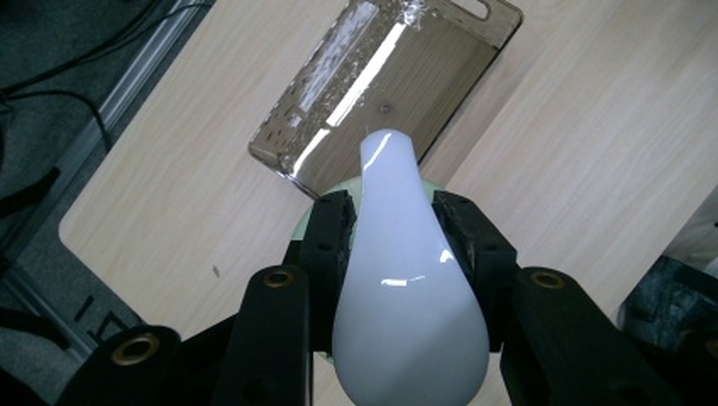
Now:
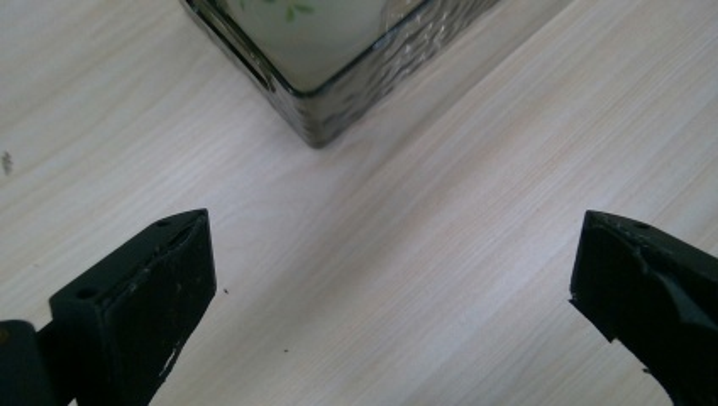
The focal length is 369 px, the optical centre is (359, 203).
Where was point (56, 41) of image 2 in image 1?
[219, 200]
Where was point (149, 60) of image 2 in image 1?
[269, 200]
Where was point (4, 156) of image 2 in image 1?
[213, 268]
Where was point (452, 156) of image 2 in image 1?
hidden
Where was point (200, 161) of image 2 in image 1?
hidden
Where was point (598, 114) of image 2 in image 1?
[532, 176]
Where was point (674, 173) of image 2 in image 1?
[583, 203]
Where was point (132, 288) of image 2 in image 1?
on the gripper
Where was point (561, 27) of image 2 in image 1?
[502, 123]
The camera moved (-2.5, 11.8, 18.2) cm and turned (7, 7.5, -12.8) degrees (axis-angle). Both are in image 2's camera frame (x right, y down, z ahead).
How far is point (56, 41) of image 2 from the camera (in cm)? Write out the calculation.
In image 1: (219, 200)
Lens distortion: small
Without the rotation = (219, 200) rotated by (-7, -7.5, 12.8) degrees = (160, 208)
Disparity in y = 208 - 41 = 167 px
Pixels from centre = 208 - 203 = 5 px
Depth = (focal length * move down - pixels from centre * move ahead) / disparity = (369 * 11.8 - 5 * 18.2) / 167 = (4354.2 - 91) / 167 = 4263.2 / 167 = 25.5 cm
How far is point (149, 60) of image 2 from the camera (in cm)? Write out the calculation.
In image 1: (269, 200)
Lens distortion: small
Without the rotation = (269, 200) rotated by (-7, -7.5, 12.8) degrees = (214, 219)
Disparity in y = 219 - 60 = 159 px
Pixels from centre = 219 - 203 = 16 px
Depth = (focal length * move down - pixels from centre * move ahead) / disparity = (369 * 11.8 - 16 * 18.2) / 159 = (4354.2 - 291.2) / 159 = 4063 / 159 = 25.6 cm
